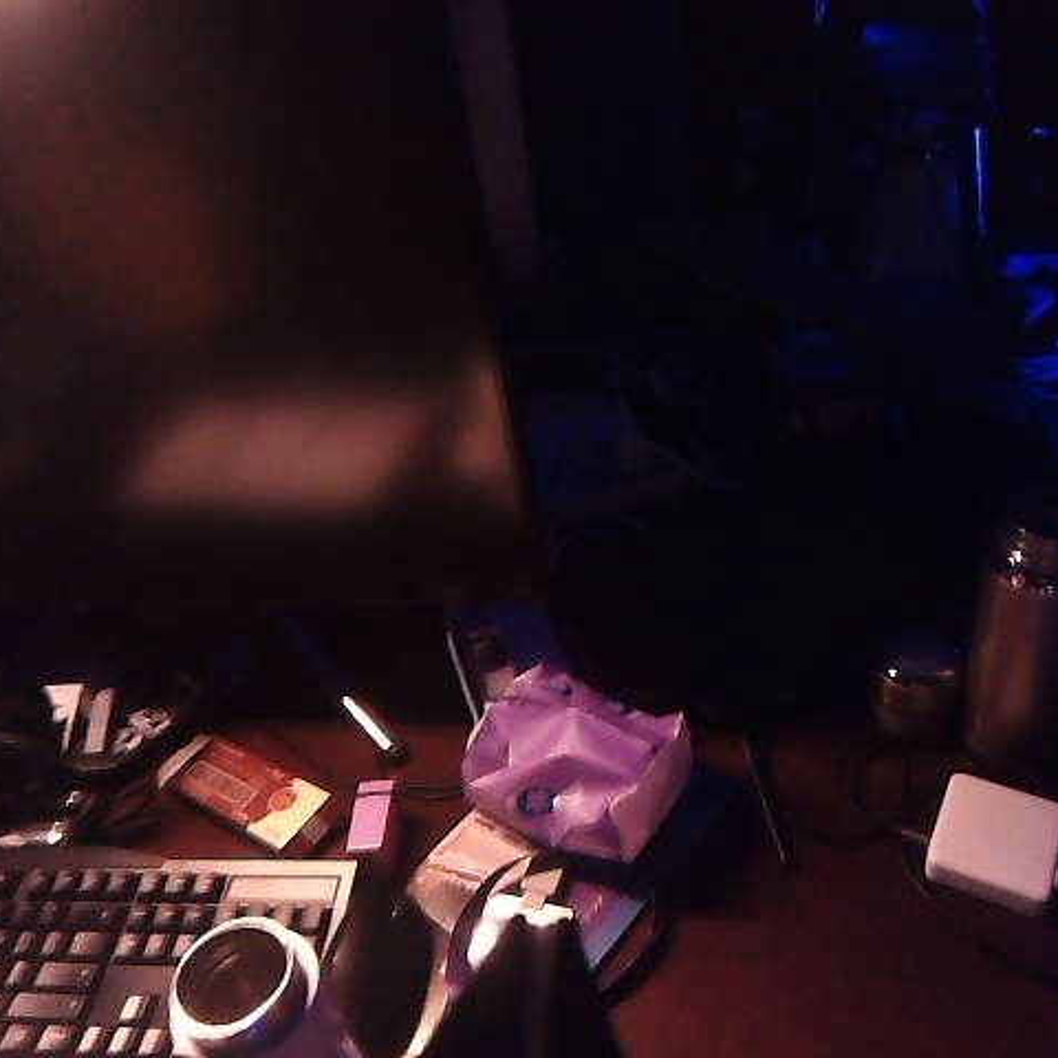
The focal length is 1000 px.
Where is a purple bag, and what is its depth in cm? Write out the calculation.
Pixel: (583, 772)
Endpoints: (475, 729), (674, 802)
Apparent size = sqrt((674 - 475)^2 + (802 - 729)^2) = 212 px
Real size ≈ 14.9 cm
Depth = focal length * real size / apparent size = 1000 * 14.9 / 212 = 70.3 cm
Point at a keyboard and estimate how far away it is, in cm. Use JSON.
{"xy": [49, 948], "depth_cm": 65.6}
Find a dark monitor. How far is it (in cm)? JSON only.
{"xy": [210, 369], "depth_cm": 62.4}
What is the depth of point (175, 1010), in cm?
44.8
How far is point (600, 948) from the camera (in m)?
0.660
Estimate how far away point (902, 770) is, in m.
0.757
